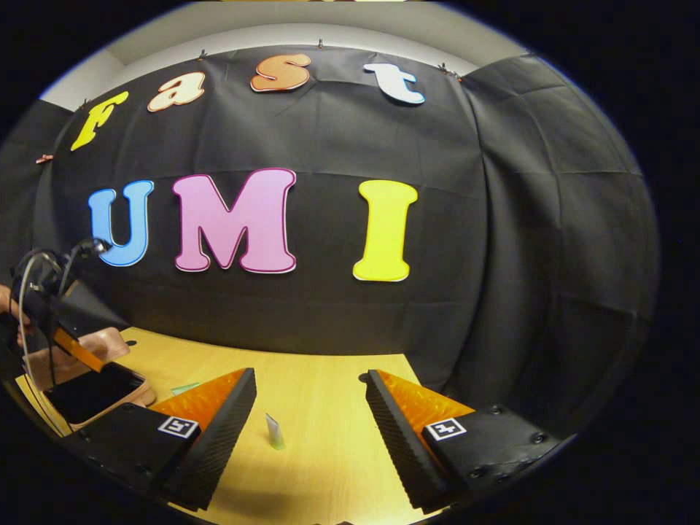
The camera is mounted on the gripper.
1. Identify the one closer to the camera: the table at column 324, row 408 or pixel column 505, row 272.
Pretty sure it's the table at column 324, row 408.
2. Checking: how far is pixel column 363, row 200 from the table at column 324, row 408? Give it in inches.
About 24 in.
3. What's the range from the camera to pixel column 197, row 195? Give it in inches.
Depth: 21 in.
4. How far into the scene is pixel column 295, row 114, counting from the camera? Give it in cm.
That's 55 cm.
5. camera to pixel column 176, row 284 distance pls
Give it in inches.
Approximately 22 in.
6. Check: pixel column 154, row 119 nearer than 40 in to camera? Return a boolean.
True
